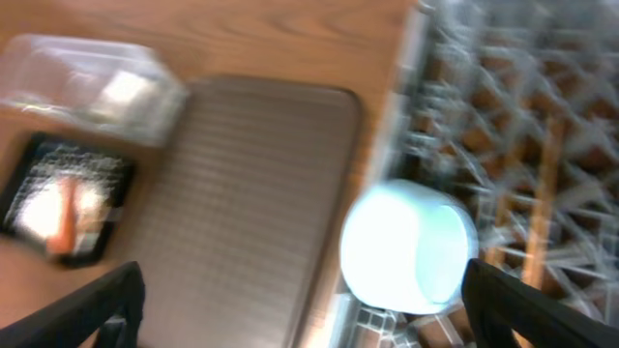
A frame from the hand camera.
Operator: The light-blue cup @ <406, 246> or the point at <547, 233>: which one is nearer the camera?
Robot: the light-blue cup @ <406, 246>
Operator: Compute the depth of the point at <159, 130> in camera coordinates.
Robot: 19.1in
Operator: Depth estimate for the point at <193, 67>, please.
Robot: 21.5in
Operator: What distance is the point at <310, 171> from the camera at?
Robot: 16.3in
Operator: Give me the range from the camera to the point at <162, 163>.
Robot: 19.7in
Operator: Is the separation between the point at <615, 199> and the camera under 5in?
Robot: nope
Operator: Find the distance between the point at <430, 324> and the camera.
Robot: 12.5in
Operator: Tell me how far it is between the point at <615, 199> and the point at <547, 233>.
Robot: 2.6in
